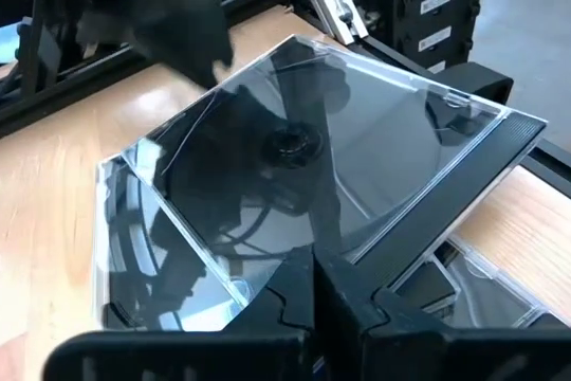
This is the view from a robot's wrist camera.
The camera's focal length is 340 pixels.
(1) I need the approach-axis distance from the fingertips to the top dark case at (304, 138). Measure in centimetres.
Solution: 8.2cm.
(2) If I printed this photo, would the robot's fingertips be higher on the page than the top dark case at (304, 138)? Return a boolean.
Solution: False.
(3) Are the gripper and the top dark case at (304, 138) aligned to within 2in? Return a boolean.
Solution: True
